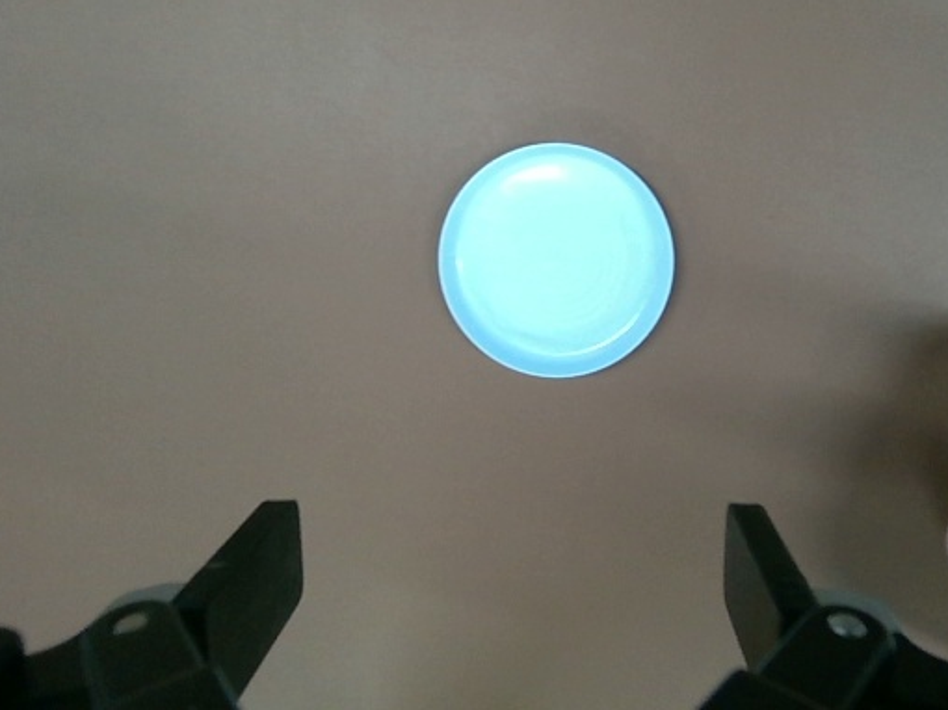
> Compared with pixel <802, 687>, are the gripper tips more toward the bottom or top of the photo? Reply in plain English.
The gripper tips are closer to the top edge than pixel <802, 687>.
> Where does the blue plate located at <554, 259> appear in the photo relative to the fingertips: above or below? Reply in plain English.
The blue plate located at <554, 259> appears above the fingertips in the photo.
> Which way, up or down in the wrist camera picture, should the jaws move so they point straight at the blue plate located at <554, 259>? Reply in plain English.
Up, toward the blue plate located at <554, 259>.
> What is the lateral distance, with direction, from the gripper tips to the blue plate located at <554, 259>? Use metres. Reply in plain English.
For the blue plate located at <554, 259>: 0.007 metres right.
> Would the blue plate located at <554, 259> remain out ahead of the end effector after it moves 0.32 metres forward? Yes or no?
yes
